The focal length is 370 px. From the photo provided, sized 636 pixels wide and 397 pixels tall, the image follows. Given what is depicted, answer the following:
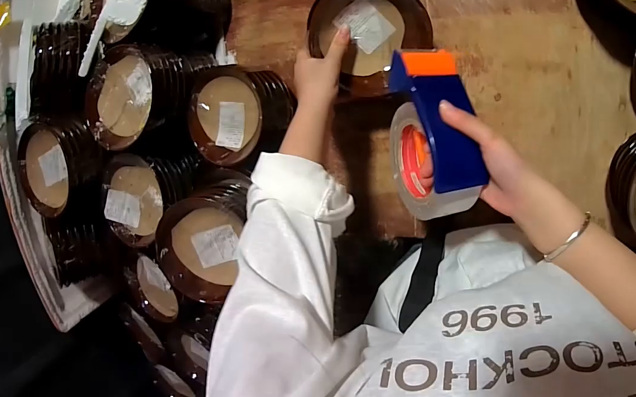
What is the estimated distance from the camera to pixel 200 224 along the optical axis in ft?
1.561

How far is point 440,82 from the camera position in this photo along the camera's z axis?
0.320 metres

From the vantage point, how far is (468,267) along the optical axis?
39.0 cm

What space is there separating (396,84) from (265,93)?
0.730 feet

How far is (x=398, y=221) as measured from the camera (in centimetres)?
58.9

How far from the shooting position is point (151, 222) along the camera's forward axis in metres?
0.547

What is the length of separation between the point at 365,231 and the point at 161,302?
0.401m

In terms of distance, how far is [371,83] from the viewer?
446 millimetres

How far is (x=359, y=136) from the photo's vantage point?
1.881ft

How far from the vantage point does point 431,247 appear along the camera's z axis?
1.566 ft

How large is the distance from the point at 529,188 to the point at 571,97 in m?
0.250

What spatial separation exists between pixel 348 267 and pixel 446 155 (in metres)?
0.339

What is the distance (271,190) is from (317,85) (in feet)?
0.445

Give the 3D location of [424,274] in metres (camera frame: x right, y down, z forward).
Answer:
(0.127, 0.093, 0.428)

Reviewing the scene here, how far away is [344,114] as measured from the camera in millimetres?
569

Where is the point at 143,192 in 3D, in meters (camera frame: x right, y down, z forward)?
(-0.284, -0.010, 0.545)

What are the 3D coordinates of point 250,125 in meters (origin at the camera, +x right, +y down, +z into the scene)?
(-0.104, -0.107, 0.541)
